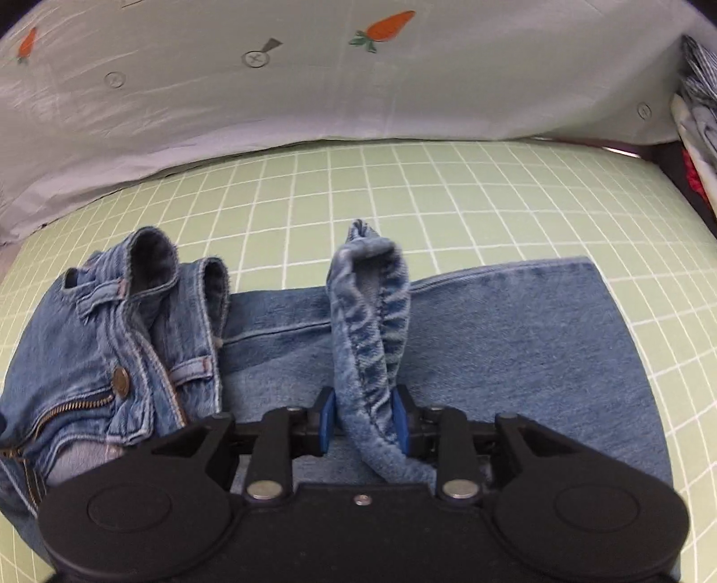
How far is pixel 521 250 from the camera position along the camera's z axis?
0.256 m

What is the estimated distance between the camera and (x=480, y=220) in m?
0.279

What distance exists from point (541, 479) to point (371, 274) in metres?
0.096

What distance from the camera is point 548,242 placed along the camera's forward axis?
0.859 ft

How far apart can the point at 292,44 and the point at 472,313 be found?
0.322 meters

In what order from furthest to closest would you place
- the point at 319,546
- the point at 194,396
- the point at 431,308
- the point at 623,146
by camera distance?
the point at 623,146
the point at 431,308
the point at 194,396
the point at 319,546

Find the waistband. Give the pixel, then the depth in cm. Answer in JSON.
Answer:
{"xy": [135, 323], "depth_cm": 14.9}

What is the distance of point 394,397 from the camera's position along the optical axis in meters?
0.123

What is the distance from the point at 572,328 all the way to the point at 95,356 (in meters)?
0.295

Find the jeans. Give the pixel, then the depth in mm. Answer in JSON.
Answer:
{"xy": [516, 341], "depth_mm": 184}

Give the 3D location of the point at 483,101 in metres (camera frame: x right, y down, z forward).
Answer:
(0.143, -0.259, 0.334)

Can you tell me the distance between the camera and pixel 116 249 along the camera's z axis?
0.151m

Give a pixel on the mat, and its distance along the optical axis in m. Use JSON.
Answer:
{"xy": [448, 197], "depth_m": 0.301}

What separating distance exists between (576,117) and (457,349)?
407 mm

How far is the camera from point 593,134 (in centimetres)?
37.8

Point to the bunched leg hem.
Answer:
(372, 314)

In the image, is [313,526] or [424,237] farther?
[424,237]

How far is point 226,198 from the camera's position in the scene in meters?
0.317

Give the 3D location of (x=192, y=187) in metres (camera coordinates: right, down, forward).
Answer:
(-0.208, -0.149, 0.341)

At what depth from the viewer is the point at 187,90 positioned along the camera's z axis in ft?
0.946

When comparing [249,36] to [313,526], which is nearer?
[313,526]
